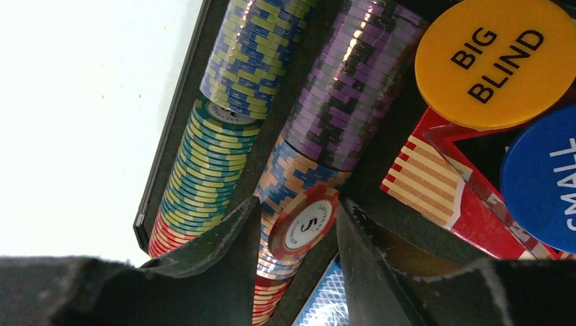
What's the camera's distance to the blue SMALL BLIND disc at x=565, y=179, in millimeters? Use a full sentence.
In camera coordinates, the blue SMALL BLIND disc at x=565, y=179 has a depth of 95 millimetres.

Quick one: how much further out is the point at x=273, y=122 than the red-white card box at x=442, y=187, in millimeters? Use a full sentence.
Behind the red-white card box at x=442, y=187, at a greater camera distance, sits the point at x=273, y=122, by 35 millimetres.

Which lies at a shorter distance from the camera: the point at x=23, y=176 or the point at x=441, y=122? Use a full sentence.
Depth-wise, of the point at x=23, y=176 and the point at x=441, y=122, the nearer is the point at x=441, y=122.

